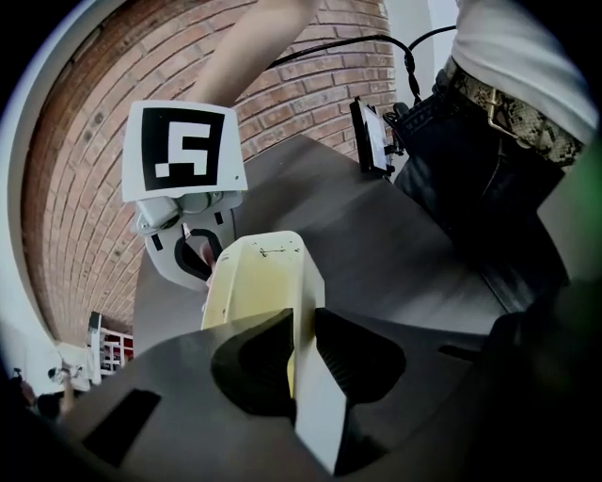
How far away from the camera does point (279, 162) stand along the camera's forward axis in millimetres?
372

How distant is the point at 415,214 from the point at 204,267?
31.3 centimetres

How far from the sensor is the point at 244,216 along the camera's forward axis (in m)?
0.300

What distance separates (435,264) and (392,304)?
0.278 ft

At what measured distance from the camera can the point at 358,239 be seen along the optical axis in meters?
0.203

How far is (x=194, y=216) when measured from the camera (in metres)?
0.117

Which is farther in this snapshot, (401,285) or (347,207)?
(347,207)

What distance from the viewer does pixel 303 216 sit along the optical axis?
25.3 centimetres

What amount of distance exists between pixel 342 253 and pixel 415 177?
7.45 inches

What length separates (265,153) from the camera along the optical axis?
43.0 centimetres

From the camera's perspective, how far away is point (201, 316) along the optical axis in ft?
0.672

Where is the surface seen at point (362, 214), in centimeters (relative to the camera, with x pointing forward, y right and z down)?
(22.2, 9.8, -4.1)

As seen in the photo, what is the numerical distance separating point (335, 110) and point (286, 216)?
1.742 feet

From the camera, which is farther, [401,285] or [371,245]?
[371,245]

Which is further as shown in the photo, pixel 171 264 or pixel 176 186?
pixel 171 264

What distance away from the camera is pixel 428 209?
0.187m

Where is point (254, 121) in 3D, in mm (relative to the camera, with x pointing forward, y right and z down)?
(371, -158, -381)

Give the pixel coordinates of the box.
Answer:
(265, 278)
